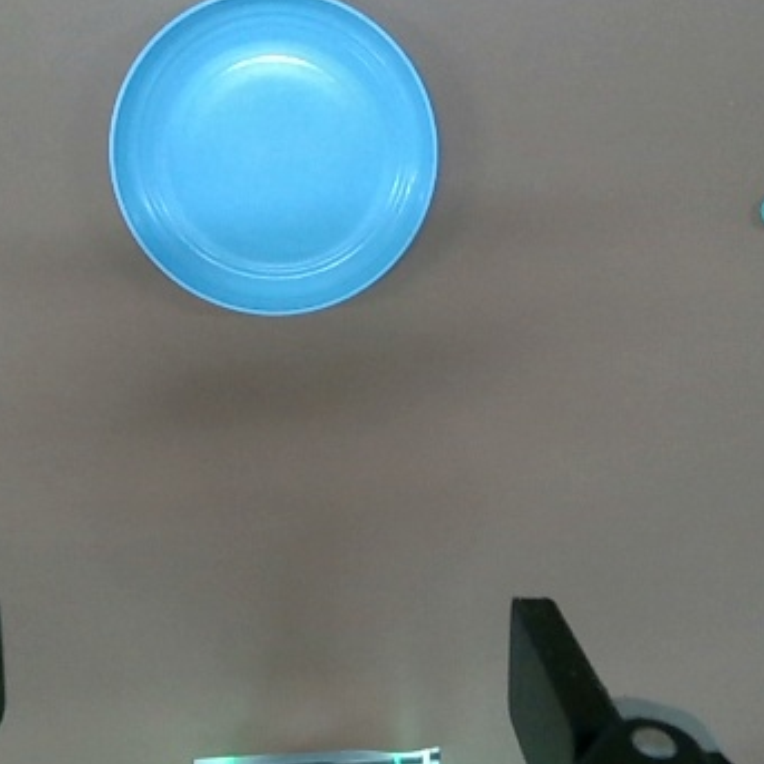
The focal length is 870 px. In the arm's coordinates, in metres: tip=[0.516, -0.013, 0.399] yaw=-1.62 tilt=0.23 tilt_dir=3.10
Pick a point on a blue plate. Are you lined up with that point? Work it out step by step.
Blue plate: pixel (275, 150)
Spot straight below the gripper: (292, 193)
Error right in the picture ≈ -0.010 m
Error up in the picture ≈ 0.028 m
Picture right, in the arm's axes = (cos(yaw), sin(yaw)) = (cos(-1.62), sin(-1.62)) = (-0.049, -0.999)
Picture up, in the arm's axes = (-sin(yaw), cos(yaw)) = (0.999, -0.049)
Move = error right × picture right + error up × picture up = -0.010 × (-0.049, -0.999) + 0.028 × (0.999, -0.049) = (0.028, 0.009) m
New position = tip + move = (0.516, -0.013) + (0.028, 0.009) = (0.544, -0.004) m
Length of the move = √(0.028² + 0.009²) = 0.029 m
Lined up (within 0.02 m)? 0.029 ≥ 0.02, so no
